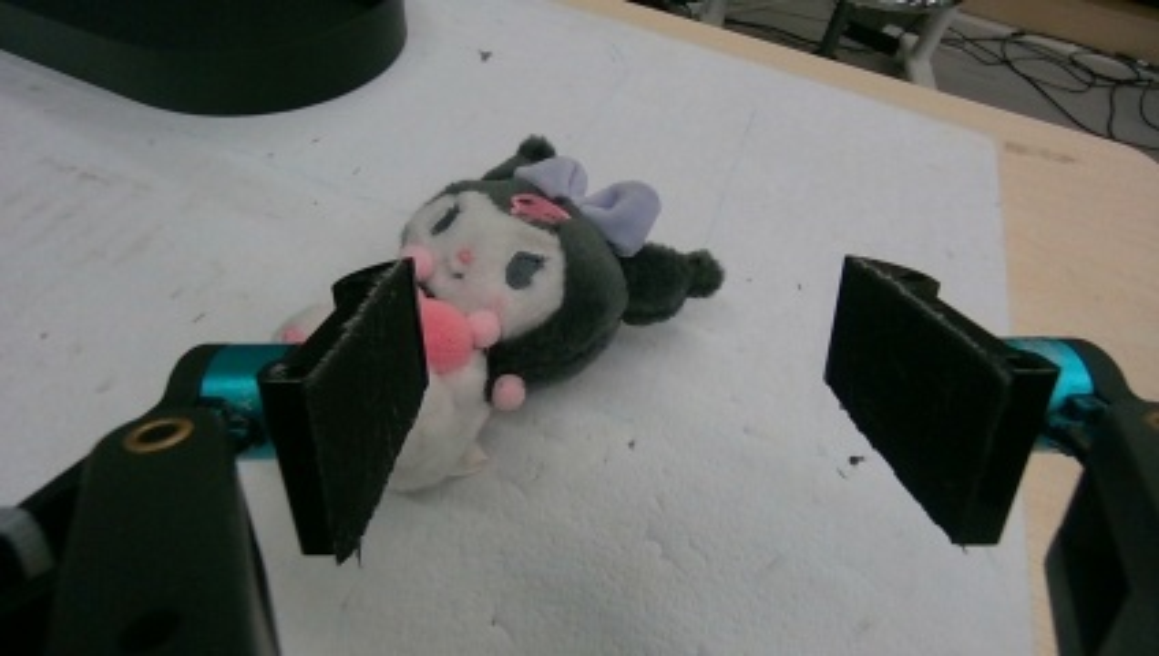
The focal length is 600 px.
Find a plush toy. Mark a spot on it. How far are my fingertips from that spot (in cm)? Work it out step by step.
Where the fingertips would meet: at (625, 362), depth ≈ 11.2 cm
Plush toy: at (542, 269), depth ≈ 16.5 cm
Ahead = object depth - fingertip depth = 16.5 - 11.2 = 5.3 cm
Right of the fingertips ≈ -1.9 cm
Down from the fingertips ≈ -2.3 cm
Total distance = √(ahead² + right² + down²) = √(5.3² + (-1.9)² + (-2.3)²) = 6.1 cm
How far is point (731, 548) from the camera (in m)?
0.17
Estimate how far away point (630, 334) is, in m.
0.21
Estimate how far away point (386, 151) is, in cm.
25.9
